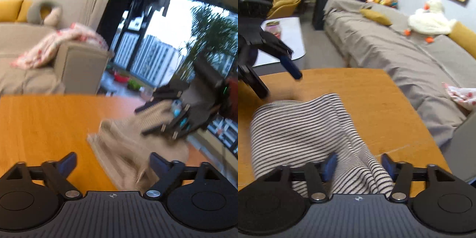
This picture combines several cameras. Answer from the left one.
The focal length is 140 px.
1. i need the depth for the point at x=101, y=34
Approx. 1067 mm.
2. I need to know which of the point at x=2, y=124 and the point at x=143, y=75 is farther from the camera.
The point at x=143, y=75.
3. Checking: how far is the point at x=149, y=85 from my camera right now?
Approx. 2808 mm.
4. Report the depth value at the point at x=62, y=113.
Approx. 304 mm.
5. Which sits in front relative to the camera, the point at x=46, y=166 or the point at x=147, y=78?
The point at x=46, y=166.
